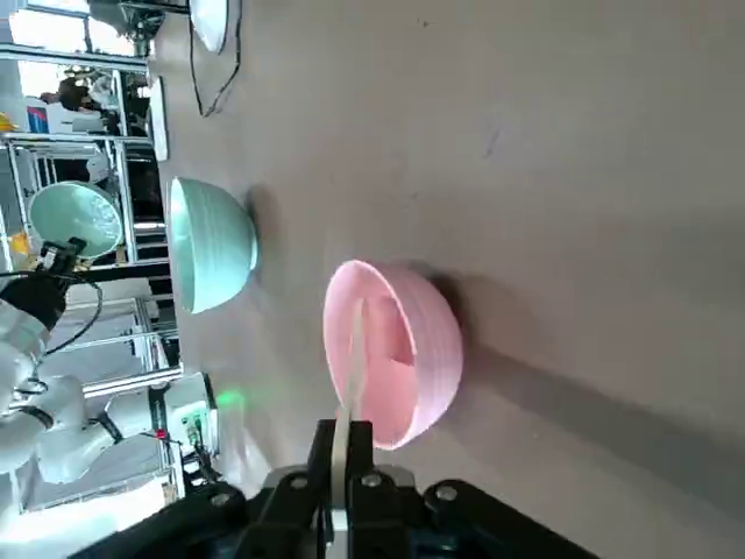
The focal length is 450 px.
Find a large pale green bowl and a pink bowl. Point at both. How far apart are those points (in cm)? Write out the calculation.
Large pale green bowl: at (213, 233), depth ~ 58.2 cm
Pink bowl: at (410, 326), depth ~ 23.7 cm
Difference across the image ~ 24.2 cm
Depth difference = 58.2 - 23.7 = 34.5 cm
Total distance = sqrt(difference across the image**2 + depth difference**2) = sqrt(24.2**2 + 34.5**2) = 42.1 cm
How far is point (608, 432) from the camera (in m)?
0.208
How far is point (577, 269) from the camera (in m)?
0.212
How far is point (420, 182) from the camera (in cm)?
30.8
